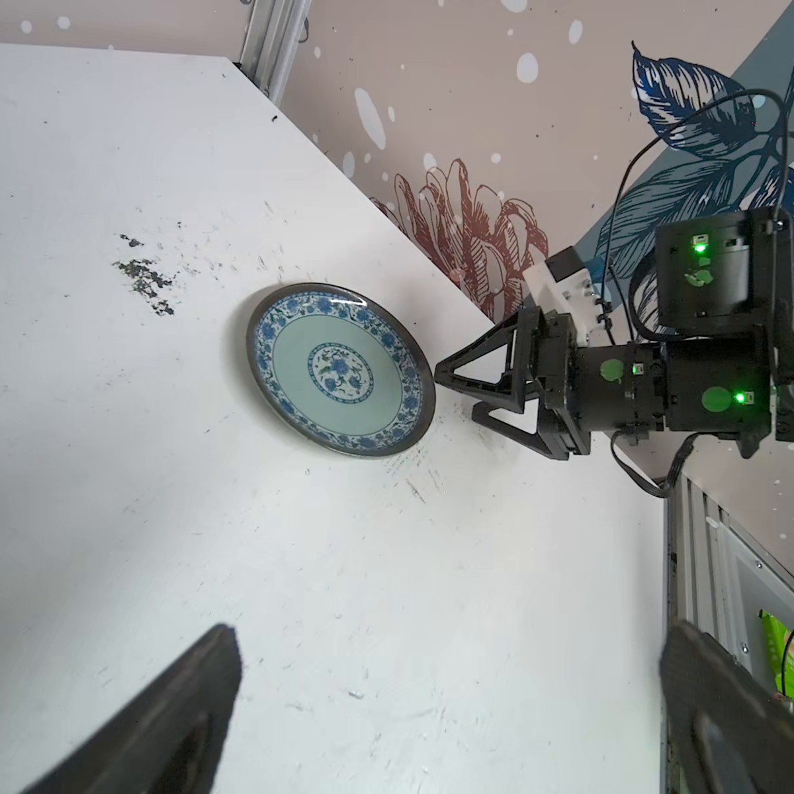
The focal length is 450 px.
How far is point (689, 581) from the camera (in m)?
0.475
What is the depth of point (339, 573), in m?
0.267
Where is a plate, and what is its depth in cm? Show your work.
Pixel: (339, 368)
Opposite edges: (268, 297), (414, 443)
Span in the image = sqrt((414 - 268)^2 + (443 - 297)^2) = 206 px
True span: about 15.0 cm
Depth = focal length * true span / span in the image = 450 * 15.0 / 206 = 32.8 cm
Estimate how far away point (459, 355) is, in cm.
32.7
